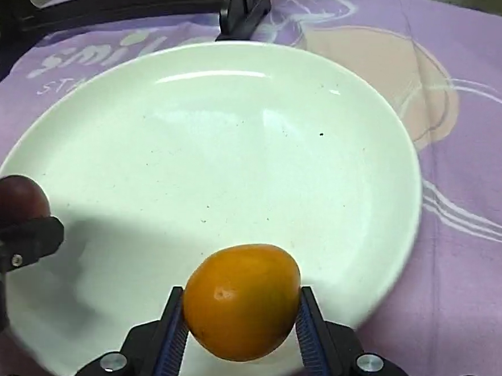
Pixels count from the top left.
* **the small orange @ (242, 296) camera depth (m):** 0.10
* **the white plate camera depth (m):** 0.22
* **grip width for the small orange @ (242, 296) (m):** 0.04
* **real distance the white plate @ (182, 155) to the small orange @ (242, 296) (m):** 0.14
